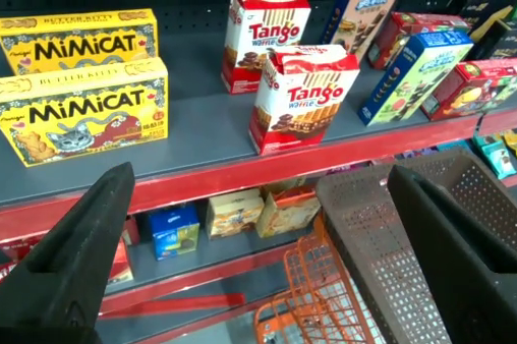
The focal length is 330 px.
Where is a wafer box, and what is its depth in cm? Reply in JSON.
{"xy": [309, 71], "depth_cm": 36.2}
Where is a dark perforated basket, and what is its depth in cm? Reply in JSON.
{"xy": [364, 224], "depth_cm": 60.2}
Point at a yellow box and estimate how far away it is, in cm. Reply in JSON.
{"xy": [68, 41], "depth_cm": 39.1}
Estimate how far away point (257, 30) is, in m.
0.44
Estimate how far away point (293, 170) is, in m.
0.49
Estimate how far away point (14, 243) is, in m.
0.64
